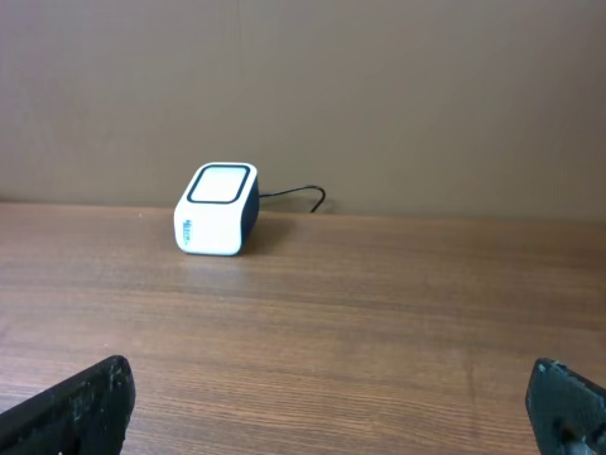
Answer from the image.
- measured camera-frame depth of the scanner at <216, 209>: 51.9 cm
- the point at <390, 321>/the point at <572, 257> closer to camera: the point at <390, 321>
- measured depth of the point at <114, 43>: 60.0 cm
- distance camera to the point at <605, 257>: 47.8 cm
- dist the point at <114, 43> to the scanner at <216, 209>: 30.1 cm
